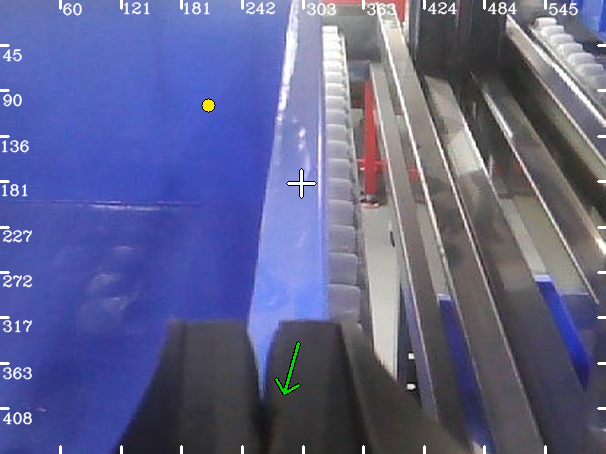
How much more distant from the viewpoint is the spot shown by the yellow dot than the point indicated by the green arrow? My estimate is 39.8cm.
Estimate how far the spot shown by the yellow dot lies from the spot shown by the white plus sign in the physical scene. About 28.1cm, straight-line.
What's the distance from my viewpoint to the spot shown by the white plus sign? I'd say 23.0cm.
